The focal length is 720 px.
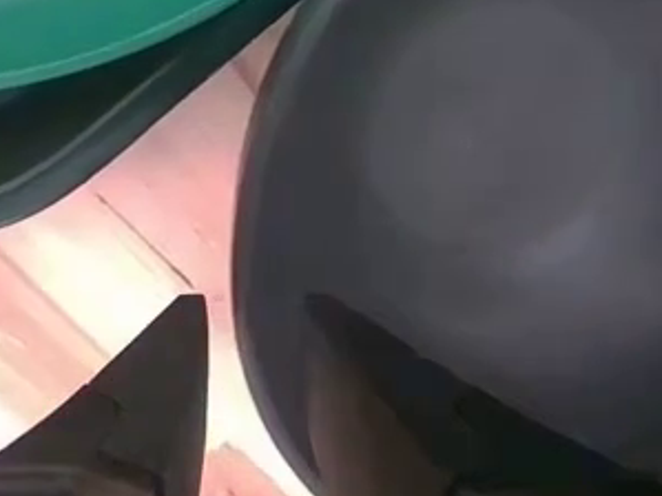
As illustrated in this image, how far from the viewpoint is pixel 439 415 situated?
0.238 ft

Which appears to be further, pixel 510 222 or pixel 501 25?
pixel 510 222

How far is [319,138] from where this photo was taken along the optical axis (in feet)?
0.535

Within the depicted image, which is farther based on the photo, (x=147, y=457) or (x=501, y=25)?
(x=501, y=25)

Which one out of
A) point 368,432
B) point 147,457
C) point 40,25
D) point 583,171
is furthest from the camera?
point 583,171

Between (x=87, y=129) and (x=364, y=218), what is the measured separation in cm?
7.1

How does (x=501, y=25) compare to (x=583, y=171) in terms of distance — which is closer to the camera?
(x=501, y=25)

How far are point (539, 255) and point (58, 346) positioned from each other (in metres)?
0.130

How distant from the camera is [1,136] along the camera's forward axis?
0.507 ft

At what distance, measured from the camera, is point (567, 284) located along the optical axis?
205 millimetres

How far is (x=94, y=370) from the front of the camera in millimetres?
194

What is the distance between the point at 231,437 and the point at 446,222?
0.088 meters

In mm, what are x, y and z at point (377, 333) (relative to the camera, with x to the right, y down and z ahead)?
(5, 11, 95)

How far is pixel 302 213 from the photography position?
16.3 centimetres

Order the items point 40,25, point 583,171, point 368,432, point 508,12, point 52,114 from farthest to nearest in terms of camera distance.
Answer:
point 583,171 → point 508,12 → point 52,114 → point 40,25 → point 368,432

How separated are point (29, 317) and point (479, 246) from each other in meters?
0.120

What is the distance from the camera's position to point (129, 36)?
0.436ft

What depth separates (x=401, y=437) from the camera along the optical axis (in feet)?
0.238

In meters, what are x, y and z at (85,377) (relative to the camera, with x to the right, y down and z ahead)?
(-0.068, 0.036, 0.194)

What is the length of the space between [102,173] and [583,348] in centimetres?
13.1

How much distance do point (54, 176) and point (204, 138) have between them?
41mm

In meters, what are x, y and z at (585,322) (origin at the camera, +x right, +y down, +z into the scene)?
(0.064, 0.019, 0.205)

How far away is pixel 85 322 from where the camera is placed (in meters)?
0.187
